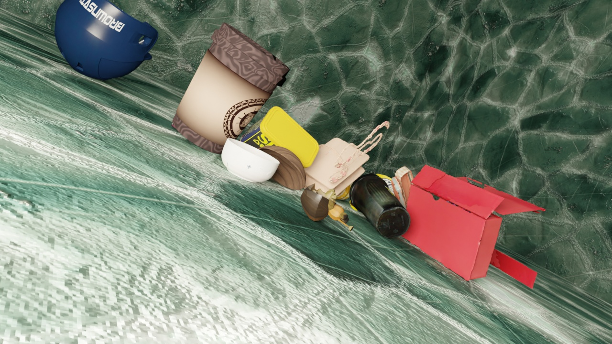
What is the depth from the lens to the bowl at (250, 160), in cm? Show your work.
Opposite edges: (222, 151), (273, 174)
Physical size across the view: about 10.3 cm
Size in pixels = sqrt((273 - 222)^2 + (174 - 151)^2) = 56 px
Focal length: about 440 px
Depth = focal length * physical size / size in pixels = 440 * 10.3 / 56 = 80.9 cm
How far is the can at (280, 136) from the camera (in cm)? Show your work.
Opposite edges: (250, 128), (316, 156)
Physical size across the view: about 15.3 cm
Size in pixels = sqrt((316 - 250)^2 + (156 - 128)^2) = 72 px
Depth = focal length * physical size / size in pixels = 440 * 15.3 / 72 = 93.5 cm
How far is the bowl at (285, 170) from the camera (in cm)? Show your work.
Opposite edges: (277, 146), (293, 189)
Physical size across the view: about 9.3 cm
Size in pixels = sqrt((293 - 277)^2 + (189 - 146)^2) = 46 px
Depth = focal length * physical size / size in pixels = 440 * 9.3 / 46 = 89.0 cm
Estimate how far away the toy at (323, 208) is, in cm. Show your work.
Opposite edges: (304, 188), (352, 229)
Physical size across the view: about 10.2 cm
Size in pixels = sqrt((352 - 304)^2 + (229 - 188)^2) = 63 px
Depth = focal length * physical size / size in pixels = 440 * 10.2 / 63 = 71.2 cm
